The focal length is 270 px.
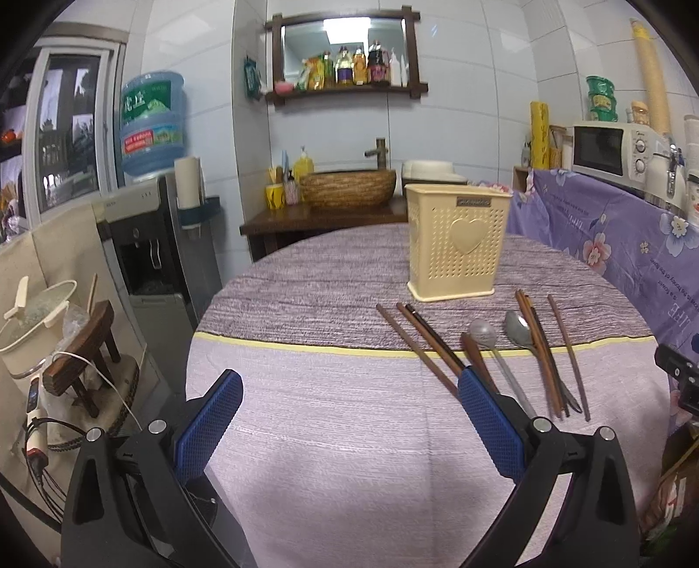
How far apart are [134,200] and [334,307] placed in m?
0.80

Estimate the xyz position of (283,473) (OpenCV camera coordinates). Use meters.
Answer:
(-0.051, 0.137, 0.166)

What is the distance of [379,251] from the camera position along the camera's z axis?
0.55m

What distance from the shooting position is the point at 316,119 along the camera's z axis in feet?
3.65

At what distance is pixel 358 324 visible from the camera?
33.6cm

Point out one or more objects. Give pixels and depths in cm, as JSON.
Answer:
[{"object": "round table", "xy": [332, 420], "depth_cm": 21.3}]

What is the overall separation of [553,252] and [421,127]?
0.95 metres

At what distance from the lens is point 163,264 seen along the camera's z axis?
2.510ft

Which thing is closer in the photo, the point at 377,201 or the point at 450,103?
the point at 377,201

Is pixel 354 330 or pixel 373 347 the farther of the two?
pixel 354 330

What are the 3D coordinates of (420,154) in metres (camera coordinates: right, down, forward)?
(0.350, -0.691, 1.181)

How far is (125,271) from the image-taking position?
0.76 meters

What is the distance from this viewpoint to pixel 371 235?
0.66m

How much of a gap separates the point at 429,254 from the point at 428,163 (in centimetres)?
59.6

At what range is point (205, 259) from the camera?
95.4cm

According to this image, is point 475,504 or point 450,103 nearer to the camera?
point 475,504

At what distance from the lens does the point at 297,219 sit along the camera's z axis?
0.90 m

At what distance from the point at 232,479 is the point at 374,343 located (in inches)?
8.16
